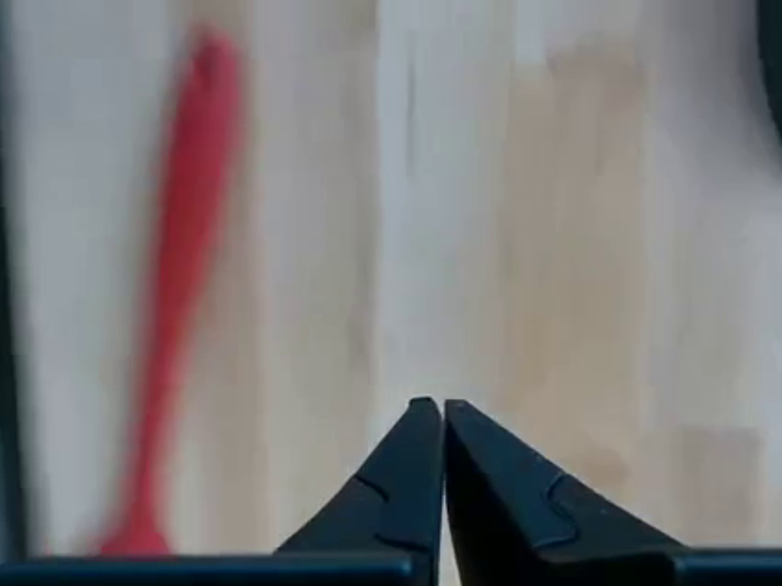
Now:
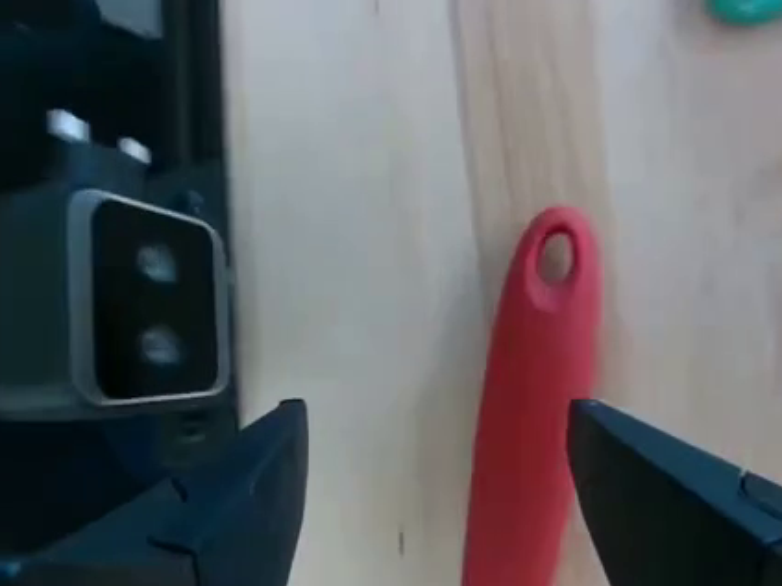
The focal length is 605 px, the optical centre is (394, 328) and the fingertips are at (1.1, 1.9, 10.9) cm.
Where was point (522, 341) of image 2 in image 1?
[194, 116]
